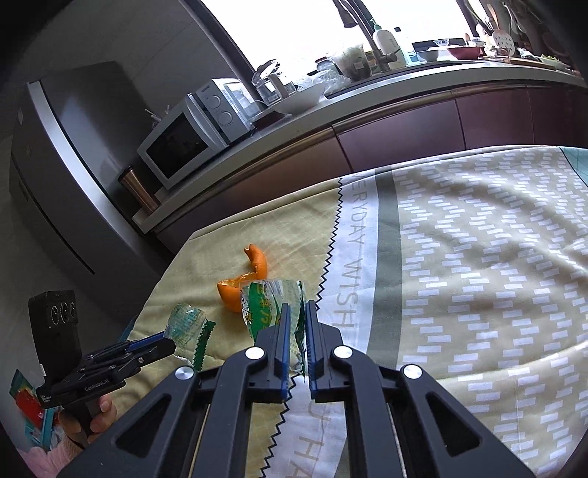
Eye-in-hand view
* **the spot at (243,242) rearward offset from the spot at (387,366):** 8 inches.
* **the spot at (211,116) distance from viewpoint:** 25 inches.
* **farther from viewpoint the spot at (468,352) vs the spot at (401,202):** The spot at (401,202).
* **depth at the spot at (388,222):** 8 inches.
